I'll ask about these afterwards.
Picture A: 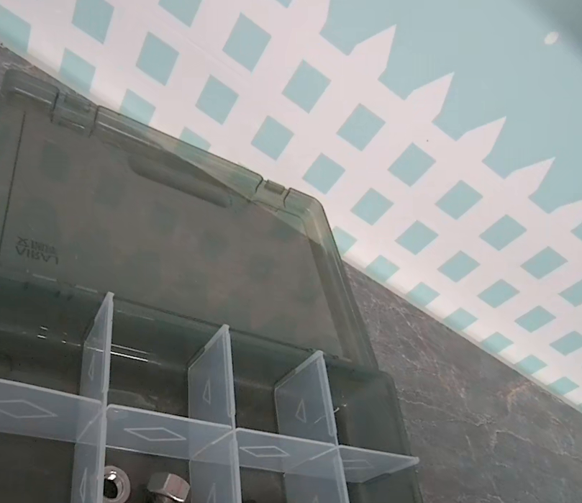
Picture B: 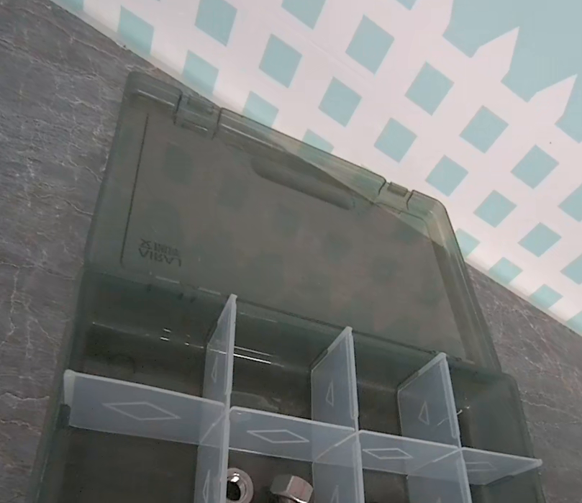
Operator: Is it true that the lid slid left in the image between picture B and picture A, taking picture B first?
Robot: yes
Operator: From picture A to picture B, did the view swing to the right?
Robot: no
